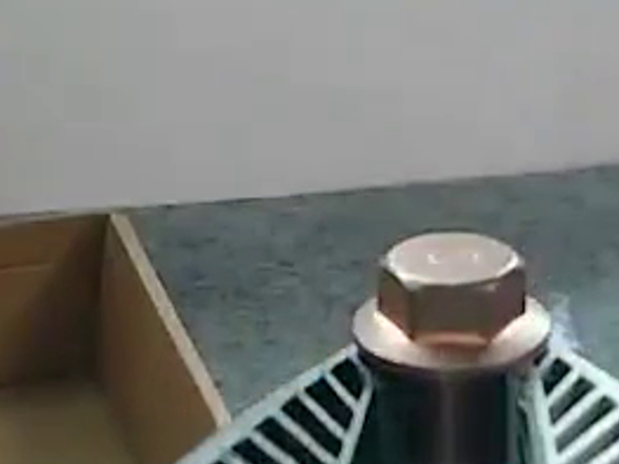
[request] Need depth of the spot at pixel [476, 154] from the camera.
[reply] Estimated at 0.544 m.
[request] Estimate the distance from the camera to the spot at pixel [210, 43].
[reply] I'd estimate 0.456 m.
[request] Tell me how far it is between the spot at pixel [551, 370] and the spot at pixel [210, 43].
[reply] It comes to 0.369 m.
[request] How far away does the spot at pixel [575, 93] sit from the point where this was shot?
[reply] Around 0.544 m.
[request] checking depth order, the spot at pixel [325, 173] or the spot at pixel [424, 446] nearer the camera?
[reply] That's the spot at pixel [424, 446].
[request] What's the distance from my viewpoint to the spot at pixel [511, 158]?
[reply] I'd estimate 0.555 m.
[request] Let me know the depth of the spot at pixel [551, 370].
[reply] I'd say 0.105 m.
